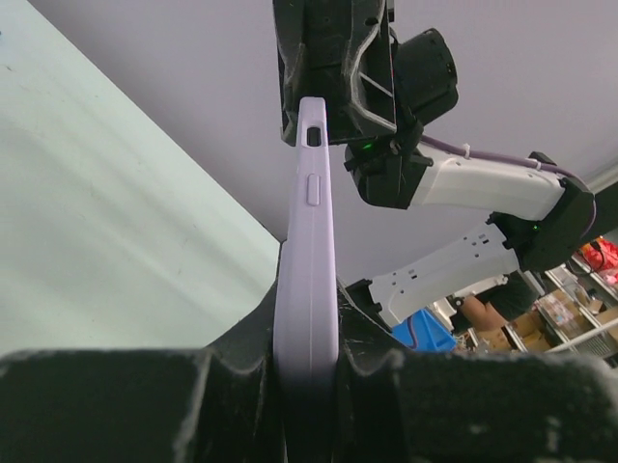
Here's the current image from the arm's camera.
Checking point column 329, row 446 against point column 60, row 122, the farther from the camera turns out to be point column 60, row 122.
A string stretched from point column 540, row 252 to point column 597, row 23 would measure 0.467 m.
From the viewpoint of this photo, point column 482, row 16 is 0.626 m away.
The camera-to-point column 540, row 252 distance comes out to 0.457 m.
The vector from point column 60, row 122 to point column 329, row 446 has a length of 0.524 m.
